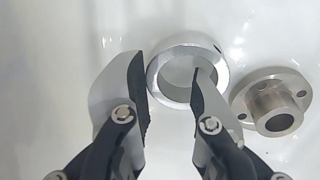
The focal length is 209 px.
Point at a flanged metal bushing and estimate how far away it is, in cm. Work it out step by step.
Location: (272, 102)
Edge pixels: (236, 84), (303, 113)
Size in pixels = √((303 - 236)² + (113 - 84)²) = 73 px
Real size ≈ 4.5 cm
Distance = focal length · real size / size in pixels = 209 · 4.5 / 73 = 12.9 cm
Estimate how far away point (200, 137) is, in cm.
8.5
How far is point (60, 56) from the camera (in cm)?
13.5
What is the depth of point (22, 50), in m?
0.13
